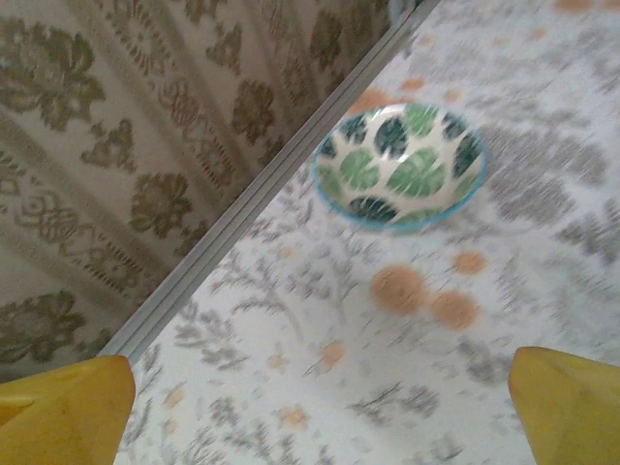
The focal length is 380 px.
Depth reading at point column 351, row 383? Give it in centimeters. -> Approximately 24.4 cm.
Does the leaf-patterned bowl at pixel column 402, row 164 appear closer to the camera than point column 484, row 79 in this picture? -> Yes.
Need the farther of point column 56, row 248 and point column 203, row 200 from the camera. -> Point column 203, row 200.
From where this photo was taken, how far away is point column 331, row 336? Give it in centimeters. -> Approximately 26.5 cm.
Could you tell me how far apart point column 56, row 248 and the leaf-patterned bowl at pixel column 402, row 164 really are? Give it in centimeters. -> Approximately 28.5 cm.
